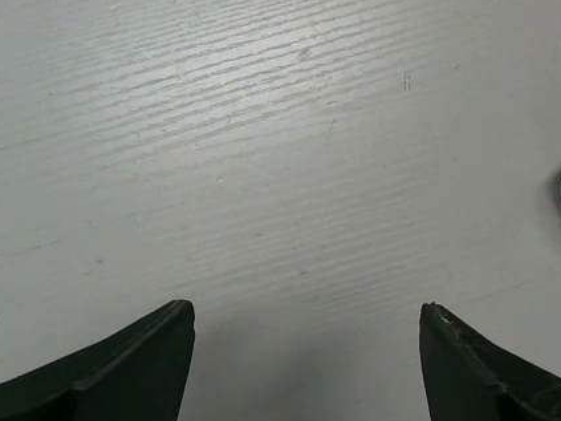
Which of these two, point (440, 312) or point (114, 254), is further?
point (114, 254)

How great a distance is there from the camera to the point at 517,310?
24.9cm

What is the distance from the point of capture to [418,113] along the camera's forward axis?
0.242m

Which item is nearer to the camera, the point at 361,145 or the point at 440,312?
the point at 440,312

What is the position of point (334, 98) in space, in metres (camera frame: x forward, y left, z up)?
(0.238, -0.025, 0.050)

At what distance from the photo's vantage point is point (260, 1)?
9.24 inches

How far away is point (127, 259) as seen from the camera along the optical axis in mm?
233

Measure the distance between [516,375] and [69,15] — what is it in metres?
0.221

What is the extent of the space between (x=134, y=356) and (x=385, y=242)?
15.8 centimetres

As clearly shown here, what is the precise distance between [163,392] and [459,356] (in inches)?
2.75

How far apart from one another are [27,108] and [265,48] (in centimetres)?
10.3

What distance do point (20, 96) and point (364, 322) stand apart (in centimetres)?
17.9

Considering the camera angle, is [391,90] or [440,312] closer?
[440,312]

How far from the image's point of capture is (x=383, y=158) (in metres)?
0.241

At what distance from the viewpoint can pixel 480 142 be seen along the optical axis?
0.803 feet

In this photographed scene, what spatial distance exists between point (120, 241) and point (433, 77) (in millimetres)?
160

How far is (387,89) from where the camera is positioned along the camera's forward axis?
0.788 ft

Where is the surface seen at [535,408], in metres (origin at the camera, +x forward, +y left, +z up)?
(0.069, -0.036, -0.028)

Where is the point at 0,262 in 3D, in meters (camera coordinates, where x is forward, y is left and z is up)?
(0.230, 0.119, -0.022)

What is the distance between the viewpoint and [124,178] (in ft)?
0.762

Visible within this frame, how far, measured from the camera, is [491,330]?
0.248 meters
